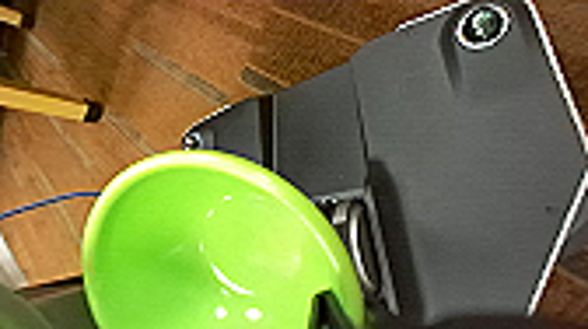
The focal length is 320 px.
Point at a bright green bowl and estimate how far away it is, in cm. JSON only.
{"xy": [215, 253], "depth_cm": 17.0}
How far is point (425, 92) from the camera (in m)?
0.426
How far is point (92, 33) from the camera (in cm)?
144.9
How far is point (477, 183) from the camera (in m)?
0.378
